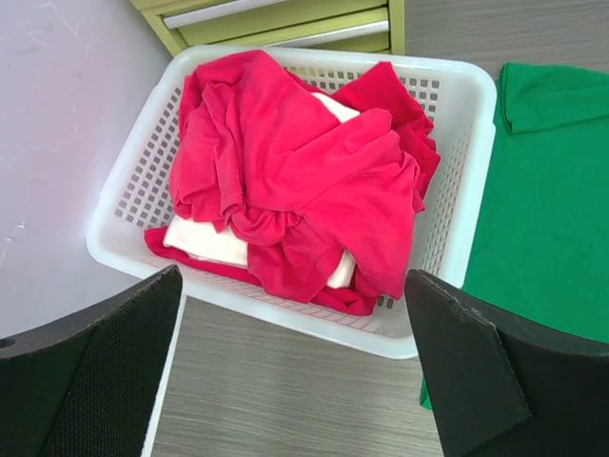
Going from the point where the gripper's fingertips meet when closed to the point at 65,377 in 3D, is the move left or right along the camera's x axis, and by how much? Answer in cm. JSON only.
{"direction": "left", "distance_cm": 4.4}

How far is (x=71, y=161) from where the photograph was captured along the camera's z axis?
35.1cm

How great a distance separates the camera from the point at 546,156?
38.6 centimetres

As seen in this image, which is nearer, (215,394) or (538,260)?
(538,260)

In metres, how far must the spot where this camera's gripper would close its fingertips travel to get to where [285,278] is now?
0.20

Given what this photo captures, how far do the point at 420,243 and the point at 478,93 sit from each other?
0.466 feet

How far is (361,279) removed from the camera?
0.34 meters

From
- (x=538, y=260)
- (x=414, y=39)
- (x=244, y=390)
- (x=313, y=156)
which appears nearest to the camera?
(x=313, y=156)

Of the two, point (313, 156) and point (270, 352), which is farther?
point (270, 352)

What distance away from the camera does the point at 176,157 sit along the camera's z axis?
411mm

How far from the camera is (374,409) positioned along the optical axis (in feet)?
1.13

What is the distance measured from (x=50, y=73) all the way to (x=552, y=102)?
50.0 cm

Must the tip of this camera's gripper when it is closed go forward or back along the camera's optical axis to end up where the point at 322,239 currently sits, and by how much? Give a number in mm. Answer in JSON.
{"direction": "forward", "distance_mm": 168}

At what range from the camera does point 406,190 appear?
324mm

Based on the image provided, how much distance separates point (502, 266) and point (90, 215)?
0.41 m

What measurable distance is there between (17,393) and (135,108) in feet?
1.40

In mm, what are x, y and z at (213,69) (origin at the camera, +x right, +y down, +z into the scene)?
(-101, -178, 411)

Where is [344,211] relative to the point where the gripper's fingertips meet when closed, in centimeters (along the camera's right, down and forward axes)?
(3.6, -3.4, 16.3)

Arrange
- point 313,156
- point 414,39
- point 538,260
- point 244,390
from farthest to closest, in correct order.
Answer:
point 414,39
point 244,390
point 538,260
point 313,156

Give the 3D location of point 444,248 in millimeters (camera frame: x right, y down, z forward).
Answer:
(105, 14, 282)

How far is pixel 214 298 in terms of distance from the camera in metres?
0.31

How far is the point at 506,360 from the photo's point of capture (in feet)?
0.26

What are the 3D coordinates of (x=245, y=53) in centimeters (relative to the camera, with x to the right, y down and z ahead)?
(-6.2, -18.5, 38.9)

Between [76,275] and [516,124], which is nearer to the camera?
[76,275]

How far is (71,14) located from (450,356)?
16.59 inches

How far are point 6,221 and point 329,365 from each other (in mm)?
307

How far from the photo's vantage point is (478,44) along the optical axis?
45.8cm
